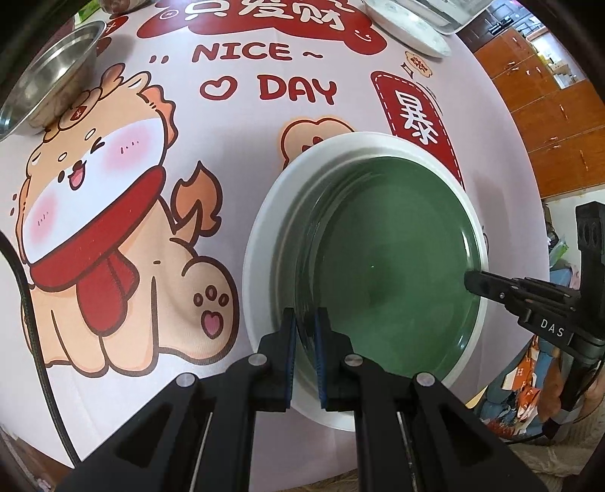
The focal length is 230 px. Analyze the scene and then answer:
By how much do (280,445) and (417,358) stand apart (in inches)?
4.98

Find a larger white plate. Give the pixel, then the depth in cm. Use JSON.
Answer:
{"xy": [272, 211], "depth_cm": 12.6}

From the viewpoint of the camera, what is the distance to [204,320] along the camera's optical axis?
0.128m

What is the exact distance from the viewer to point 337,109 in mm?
166

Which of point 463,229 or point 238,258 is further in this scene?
point 463,229

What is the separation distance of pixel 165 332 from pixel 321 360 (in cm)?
9.9

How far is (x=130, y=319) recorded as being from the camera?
0.114m

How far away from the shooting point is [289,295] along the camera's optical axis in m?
0.129

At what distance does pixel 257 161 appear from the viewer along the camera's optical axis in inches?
5.66

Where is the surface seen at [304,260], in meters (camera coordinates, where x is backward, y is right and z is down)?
(-0.133, 0.002, 0.002)

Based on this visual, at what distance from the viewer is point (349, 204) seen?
5.64 inches

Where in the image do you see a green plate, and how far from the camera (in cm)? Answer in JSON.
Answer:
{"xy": [389, 265], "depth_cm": 15.2}

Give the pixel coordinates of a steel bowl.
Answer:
(49, 79)

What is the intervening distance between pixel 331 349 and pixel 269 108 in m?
0.166

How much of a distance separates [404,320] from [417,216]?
0.259 ft

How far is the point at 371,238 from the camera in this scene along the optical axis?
0.148 metres

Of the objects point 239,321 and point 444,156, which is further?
point 444,156

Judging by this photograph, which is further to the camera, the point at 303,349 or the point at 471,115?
the point at 471,115

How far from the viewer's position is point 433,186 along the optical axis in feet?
0.522

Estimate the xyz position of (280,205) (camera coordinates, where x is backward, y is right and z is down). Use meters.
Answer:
(-0.128, -0.012, -0.029)

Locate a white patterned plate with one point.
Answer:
(408,27)
